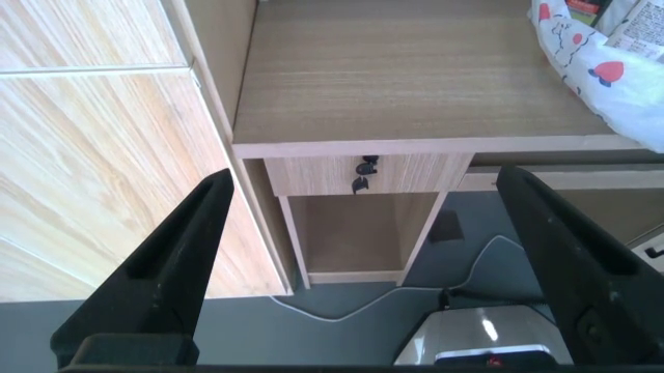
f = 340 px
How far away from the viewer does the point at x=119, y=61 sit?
312 millimeters

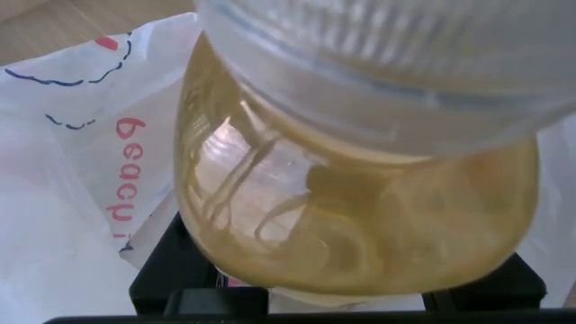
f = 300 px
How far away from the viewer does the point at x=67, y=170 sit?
142 millimeters

